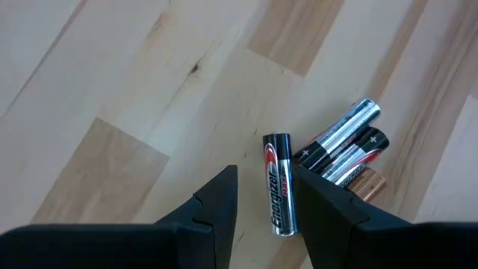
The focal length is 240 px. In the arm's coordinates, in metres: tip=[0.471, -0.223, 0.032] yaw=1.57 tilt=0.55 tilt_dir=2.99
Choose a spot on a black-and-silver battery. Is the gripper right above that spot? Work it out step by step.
Black-and-silver battery: at (278, 183)
Spot straight below the gripper: (257, 180)
Offset right in the image ≈ 0.008 m
Offset up in the image ≈ -0.002 m
Image right, in the arm's axes = (cos(yaw), sin(yaw)) = (cos(1.57), sin(1.57)) = (0.001, 1.000)
Image up, in the arm's axes = (-sin(yaw), cos(yaw)) = (-1.000, 0.001)
Move = offset right · image right + offset up · image up = 0.008 · (0.001, 1.000) + (-0.002) · (-1.000, 0.001) = (0.002, 0.008) m
Goal = tip + move = (0.471, -0.223) + (0.002, 0.008) = (0.473, -0.215) m
Distance to move = √(0.002² + 0.008²) = 0.008 m
Lined up (within 0.02 m)? 0.008 < 0.02, so yes
